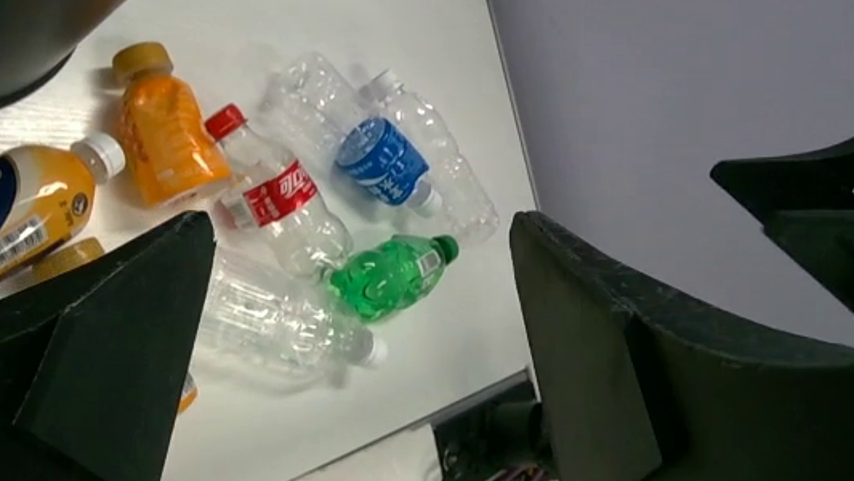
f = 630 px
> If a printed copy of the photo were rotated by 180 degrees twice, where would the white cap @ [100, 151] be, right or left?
Left
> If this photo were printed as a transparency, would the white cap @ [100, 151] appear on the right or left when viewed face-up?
Left
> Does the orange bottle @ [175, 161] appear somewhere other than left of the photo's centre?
No
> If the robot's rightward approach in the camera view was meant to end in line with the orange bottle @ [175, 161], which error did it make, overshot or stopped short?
Overshot
